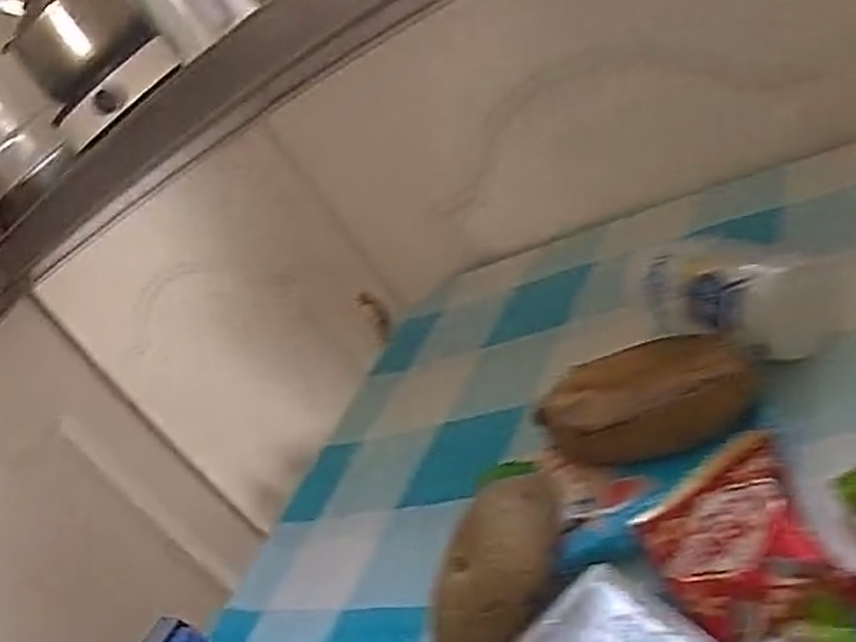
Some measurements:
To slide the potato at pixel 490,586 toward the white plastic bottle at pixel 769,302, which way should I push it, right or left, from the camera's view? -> Right.
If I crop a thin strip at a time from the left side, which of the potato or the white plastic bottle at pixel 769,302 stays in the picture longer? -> The white plastic bottle.
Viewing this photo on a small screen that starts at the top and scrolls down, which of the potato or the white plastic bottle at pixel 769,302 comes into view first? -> The white plastic bottle.
